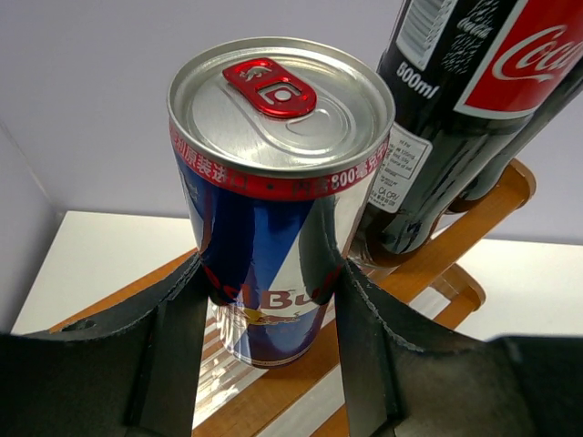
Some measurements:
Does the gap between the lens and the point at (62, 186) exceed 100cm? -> No.
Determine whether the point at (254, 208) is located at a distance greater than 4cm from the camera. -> Yes.
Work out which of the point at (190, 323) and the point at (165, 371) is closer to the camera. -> Pretty sure it's the point at (165, 371).
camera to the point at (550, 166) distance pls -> Estimated at 48.6cm.
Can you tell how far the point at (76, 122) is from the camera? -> About 43.4cm.
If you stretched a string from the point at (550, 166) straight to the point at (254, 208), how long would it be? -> Roughly 55.3cm.
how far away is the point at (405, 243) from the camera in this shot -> I'd say 20.7cm.
